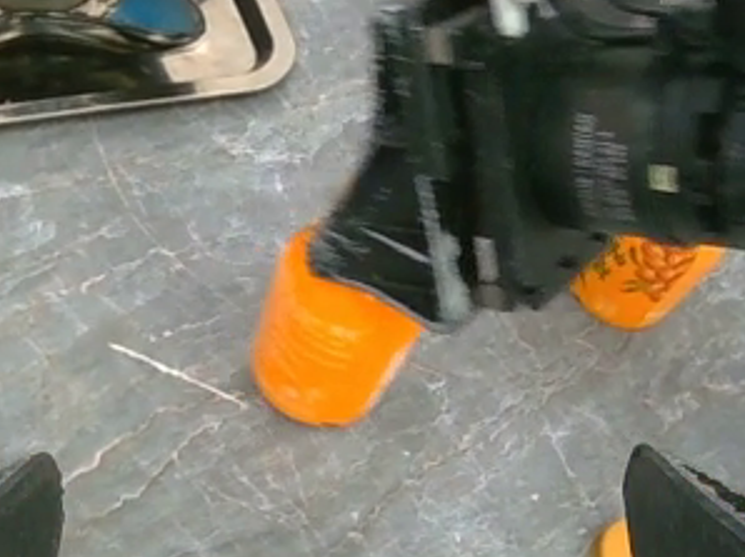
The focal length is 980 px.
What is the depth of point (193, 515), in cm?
41.1
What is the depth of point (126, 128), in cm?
50.3
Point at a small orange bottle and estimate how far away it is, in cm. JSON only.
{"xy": [331, 345], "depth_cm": 38.4}
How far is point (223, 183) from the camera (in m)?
0.499
